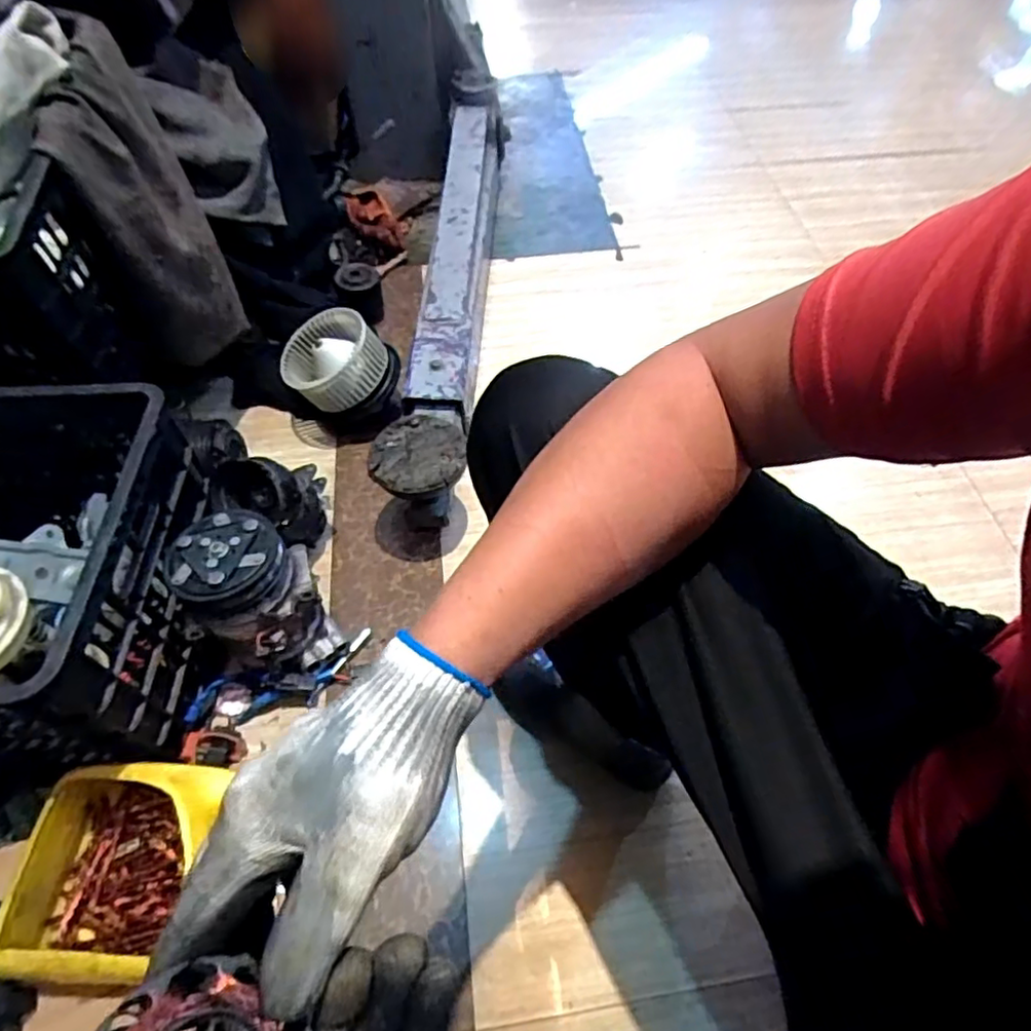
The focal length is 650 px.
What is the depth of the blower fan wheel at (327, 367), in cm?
98.6
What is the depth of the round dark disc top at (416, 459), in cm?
84.1
